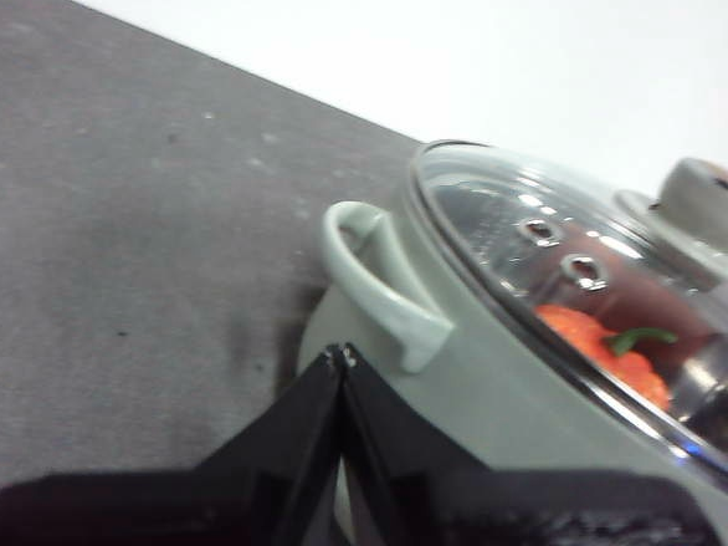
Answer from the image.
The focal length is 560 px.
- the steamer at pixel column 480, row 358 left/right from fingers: Right 47 mm
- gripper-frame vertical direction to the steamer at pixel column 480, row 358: Down
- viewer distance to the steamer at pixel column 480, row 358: 188 mm
